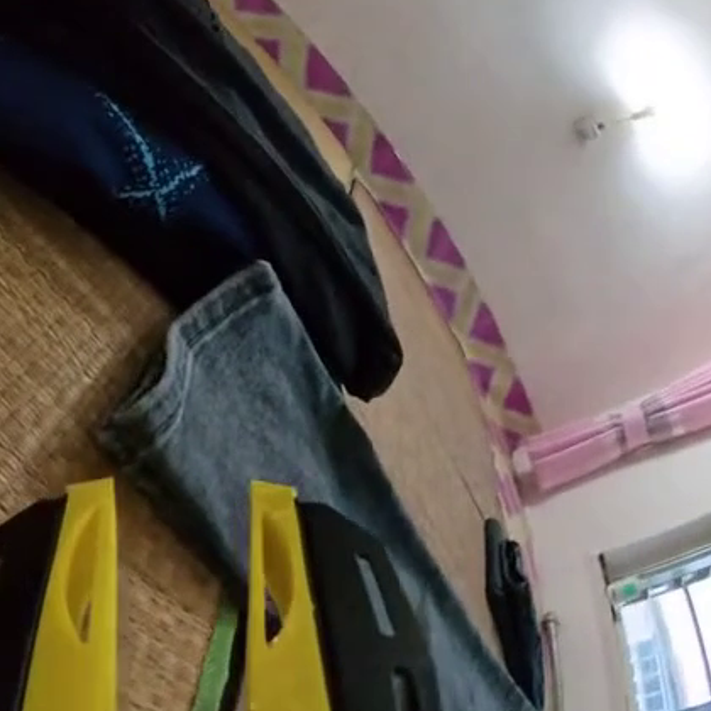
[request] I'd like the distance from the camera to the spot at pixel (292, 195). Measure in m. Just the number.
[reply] 0.281
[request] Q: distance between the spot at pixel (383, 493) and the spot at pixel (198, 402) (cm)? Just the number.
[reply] 22.2
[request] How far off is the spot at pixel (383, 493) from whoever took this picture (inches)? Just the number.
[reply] 15.7
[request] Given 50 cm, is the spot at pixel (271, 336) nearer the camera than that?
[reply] Yes.
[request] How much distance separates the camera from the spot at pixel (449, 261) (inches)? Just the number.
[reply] 81.8
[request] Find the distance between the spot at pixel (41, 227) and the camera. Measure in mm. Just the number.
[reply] 199
